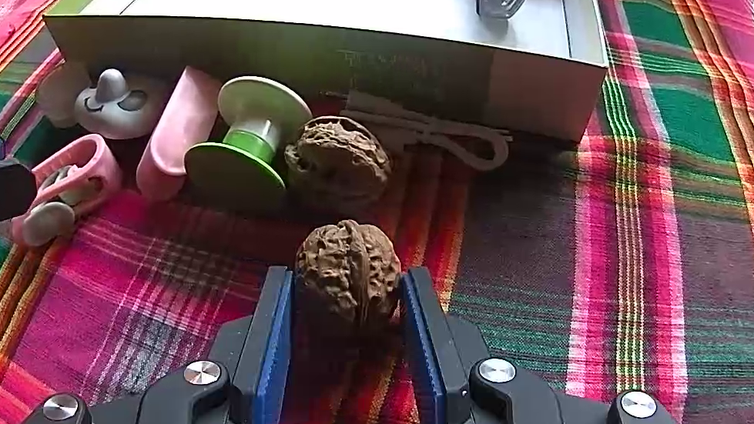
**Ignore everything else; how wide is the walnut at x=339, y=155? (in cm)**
3.0 centimetres

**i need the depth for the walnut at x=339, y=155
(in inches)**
5.3 inches

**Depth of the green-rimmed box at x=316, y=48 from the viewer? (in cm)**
16.1 centimetres

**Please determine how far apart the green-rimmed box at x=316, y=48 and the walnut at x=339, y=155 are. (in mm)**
47 millimetres

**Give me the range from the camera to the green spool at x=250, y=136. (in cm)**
14.3 centimetres

